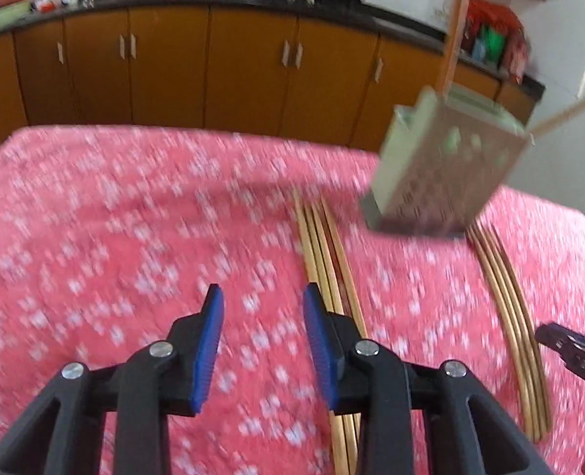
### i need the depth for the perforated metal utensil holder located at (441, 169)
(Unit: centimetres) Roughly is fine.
It's 23 cm away.

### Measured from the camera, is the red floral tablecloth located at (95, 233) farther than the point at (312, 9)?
no

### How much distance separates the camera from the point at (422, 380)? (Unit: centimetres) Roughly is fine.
7 cm.

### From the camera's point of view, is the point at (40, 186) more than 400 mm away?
no

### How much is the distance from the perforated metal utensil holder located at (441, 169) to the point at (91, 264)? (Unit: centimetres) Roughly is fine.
About 29 cm.

